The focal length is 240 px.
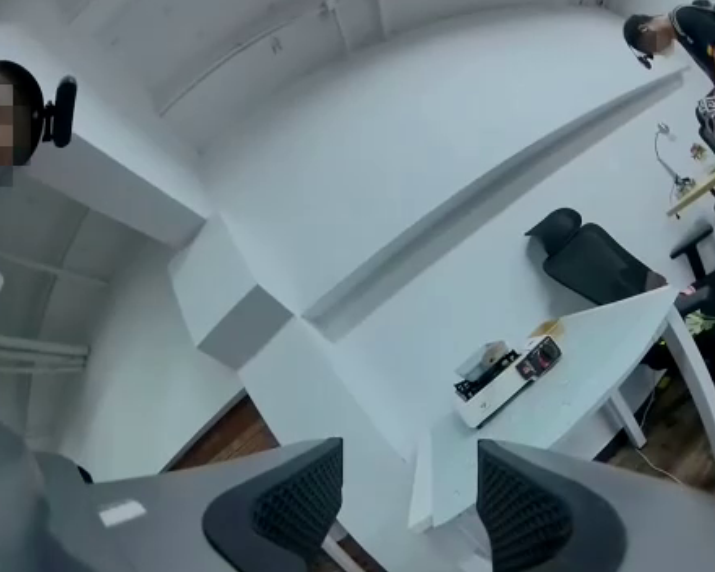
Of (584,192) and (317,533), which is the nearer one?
(317,533)

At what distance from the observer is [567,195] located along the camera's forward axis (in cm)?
102.1

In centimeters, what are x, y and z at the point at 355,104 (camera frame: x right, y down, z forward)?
(-5.0, -110.3, 137.6)

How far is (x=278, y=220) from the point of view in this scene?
4.051ft

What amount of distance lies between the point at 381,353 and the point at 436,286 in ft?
1.282

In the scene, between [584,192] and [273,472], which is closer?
[273,472]

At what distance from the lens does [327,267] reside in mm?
1075

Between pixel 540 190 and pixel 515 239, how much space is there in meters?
0.361

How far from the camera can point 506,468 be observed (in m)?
0.055

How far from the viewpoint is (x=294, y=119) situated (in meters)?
1.468

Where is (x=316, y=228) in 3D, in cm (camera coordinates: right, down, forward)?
(-19.3, -26.7, 115.4)

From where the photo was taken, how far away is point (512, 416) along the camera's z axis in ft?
1.459

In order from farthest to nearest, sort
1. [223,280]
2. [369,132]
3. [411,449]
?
[369,132] > [223,280] > [411,449]

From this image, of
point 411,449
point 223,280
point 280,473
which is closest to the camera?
point 280,473

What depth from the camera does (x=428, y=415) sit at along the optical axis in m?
0.916

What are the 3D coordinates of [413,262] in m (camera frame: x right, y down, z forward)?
(0.258, -0.114, 1.132)

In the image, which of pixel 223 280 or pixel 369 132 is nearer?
pixel 223 280

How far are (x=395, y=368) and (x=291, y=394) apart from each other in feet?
1.468

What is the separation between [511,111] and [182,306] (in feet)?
6.344

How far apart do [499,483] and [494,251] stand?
117.5 centimetres

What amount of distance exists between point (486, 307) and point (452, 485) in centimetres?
78.8

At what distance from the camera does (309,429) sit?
0.859m

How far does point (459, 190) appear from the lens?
1022mm
